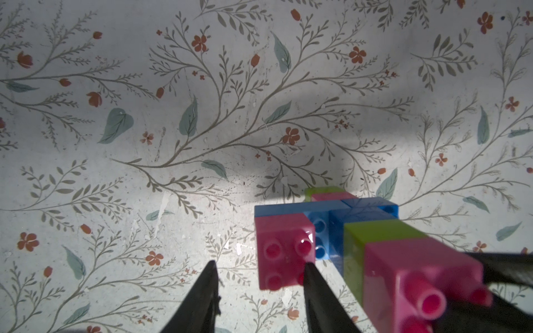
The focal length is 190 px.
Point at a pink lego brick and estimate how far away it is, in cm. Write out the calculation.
Location: (284, 232)
Edges: (257, 253), (314, 249)
Size in the image = sqrt((314 - 257)^2 + (253 - 249)^2) = 57 px
Actual size: about 2.9 cm
Depth = focal length * actual size / size in the image = 190 * 2.9 / 57 = 9.7 cm
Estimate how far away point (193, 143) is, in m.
0.164
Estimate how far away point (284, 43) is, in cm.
16.3
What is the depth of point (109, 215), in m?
0.164
